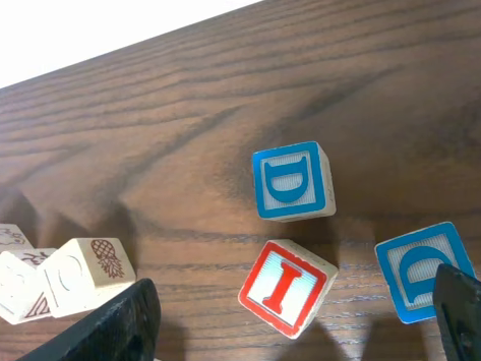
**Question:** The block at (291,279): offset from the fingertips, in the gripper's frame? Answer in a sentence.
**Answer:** Measured from the fingertips in the end effector's frame, the block at (291,279) lies 0.2 cm to the right, 2.1 cm down and 3.4 cm forward.

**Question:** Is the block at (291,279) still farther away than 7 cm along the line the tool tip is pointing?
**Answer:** Nope.

